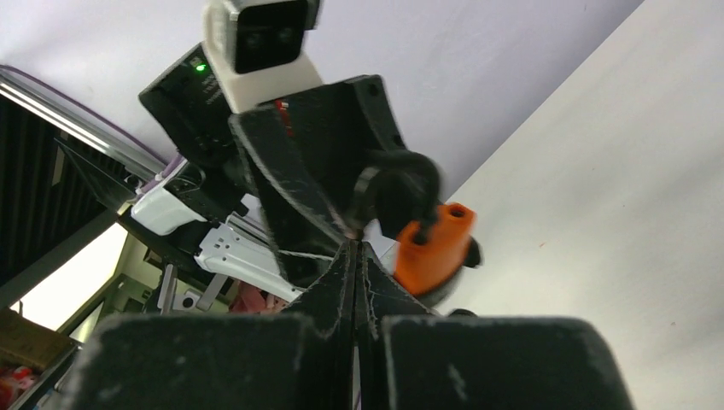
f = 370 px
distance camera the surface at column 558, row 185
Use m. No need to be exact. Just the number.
0.45
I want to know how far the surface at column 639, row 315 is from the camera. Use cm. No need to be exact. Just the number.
28
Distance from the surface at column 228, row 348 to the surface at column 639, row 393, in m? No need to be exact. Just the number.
0.32
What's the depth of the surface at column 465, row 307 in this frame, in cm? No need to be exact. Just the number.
48
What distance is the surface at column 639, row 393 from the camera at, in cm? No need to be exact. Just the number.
25
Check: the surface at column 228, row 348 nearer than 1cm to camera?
No.
